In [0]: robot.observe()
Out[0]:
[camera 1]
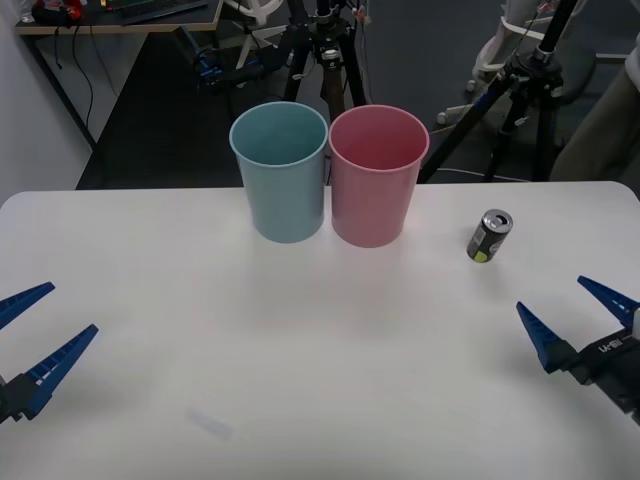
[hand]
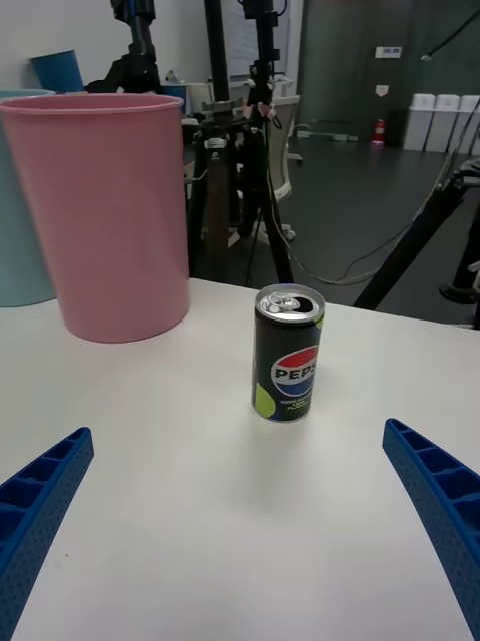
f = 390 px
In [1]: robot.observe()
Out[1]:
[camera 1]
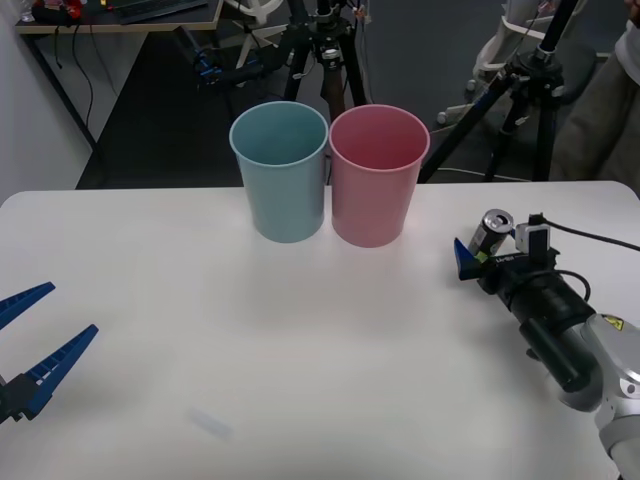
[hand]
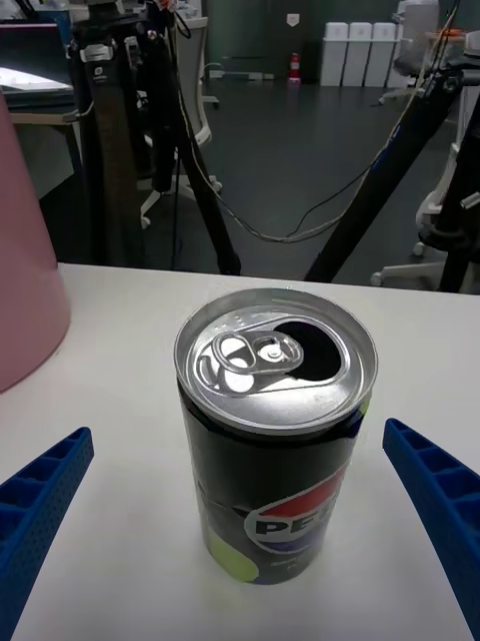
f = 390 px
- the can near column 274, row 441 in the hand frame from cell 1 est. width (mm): 47
